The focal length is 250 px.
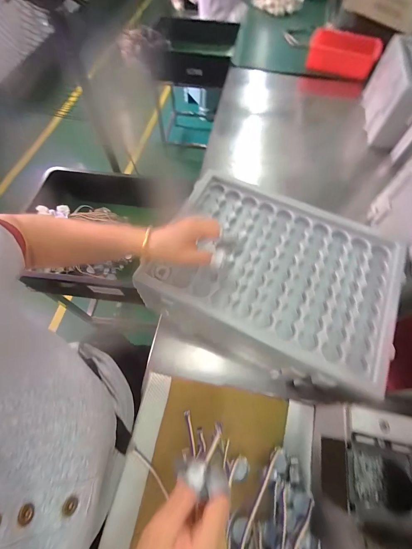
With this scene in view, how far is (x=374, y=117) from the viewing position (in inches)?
29.84

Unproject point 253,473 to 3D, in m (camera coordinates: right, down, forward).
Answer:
(0.068, 0.285, 0.354)

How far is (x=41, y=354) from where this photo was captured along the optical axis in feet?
0.742

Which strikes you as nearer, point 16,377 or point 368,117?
point 16,377

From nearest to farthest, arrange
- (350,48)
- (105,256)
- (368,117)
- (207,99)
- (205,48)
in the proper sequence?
1. (105,256)
2. (368,117)
3. (350,48)
4. (205,48)
5. (207,99)

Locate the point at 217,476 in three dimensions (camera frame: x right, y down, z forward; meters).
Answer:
(0.010, 0.179, 0.218)

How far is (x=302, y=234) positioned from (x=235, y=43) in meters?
1.496

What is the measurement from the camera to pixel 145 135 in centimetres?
199.1

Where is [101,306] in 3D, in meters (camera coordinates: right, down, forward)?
(-0.561, 0.174, 1.330)

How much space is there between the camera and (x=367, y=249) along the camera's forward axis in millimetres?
448

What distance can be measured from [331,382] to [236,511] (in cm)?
21.0

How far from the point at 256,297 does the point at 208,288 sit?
0.259 ft

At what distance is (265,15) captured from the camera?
1272mm

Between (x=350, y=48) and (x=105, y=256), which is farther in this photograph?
(x=350, y=48)

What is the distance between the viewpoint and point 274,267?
0.427m

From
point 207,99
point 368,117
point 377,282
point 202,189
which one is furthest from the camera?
point 207,99

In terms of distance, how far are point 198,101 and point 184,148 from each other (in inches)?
23.20

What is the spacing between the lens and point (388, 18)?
3.328 ft

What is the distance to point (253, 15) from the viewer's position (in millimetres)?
1284

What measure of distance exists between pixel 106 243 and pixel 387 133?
0.848m

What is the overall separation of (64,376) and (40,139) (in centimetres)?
217.8

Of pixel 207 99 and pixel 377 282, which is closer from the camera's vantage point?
pixel 377 282

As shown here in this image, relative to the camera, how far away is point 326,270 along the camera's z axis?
419mm
